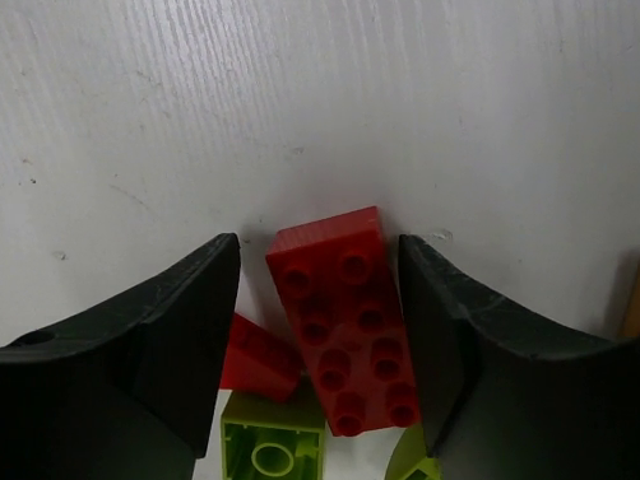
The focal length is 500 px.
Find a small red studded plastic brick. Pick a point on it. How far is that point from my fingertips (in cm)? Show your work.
Where the fingertips would meet: pixel (315, 244), depth ~ 14.9 cm
Small red studded plastic brick: pixel (344, 316), depth ~ 13.9 cm
Ahead = object depth - fingertip depth = 13.9 - 14.9 = -1.0 cm
Right of the fingertips ~ 0.9 cm
Down from the fingertips ~ 1.9 cm
Distance = sqrt(ahead**2 + right**2 + down**2) = sqrt((-1.0)**2 + 0.9**2 + 1.9**2) = 2.3 cm
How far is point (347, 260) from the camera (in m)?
0.133
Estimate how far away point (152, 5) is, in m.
0.137
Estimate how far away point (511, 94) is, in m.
0.134
